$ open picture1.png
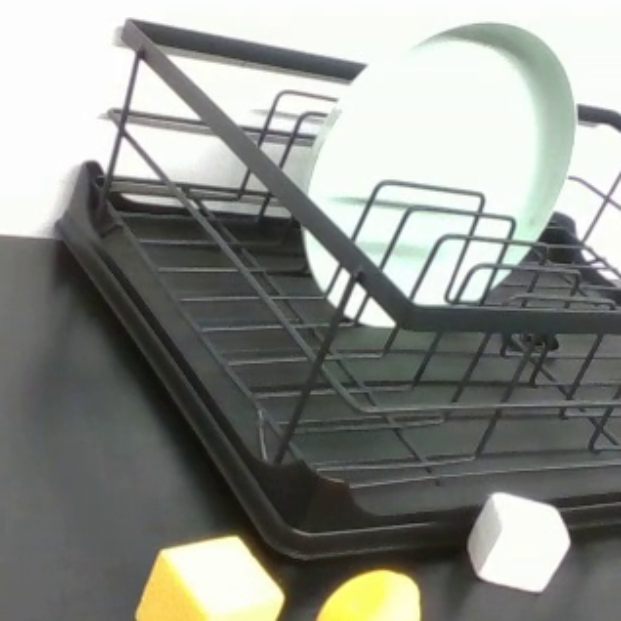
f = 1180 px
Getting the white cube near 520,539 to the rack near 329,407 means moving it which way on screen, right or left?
Left.
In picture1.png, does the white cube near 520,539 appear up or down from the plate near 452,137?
Down.
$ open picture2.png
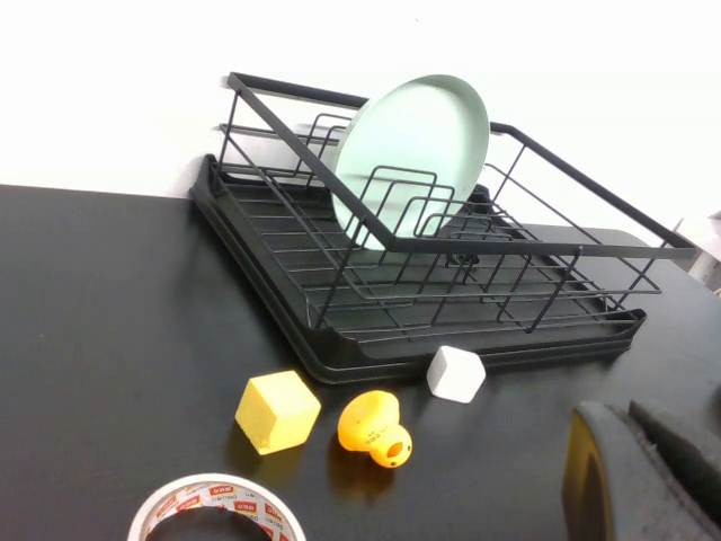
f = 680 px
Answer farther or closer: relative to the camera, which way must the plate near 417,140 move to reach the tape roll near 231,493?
Closer.
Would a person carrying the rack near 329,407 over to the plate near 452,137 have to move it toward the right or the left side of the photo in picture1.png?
Right.
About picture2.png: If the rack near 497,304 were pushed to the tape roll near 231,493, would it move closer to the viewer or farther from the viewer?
Closer.
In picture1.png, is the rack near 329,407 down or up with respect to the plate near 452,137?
Down.
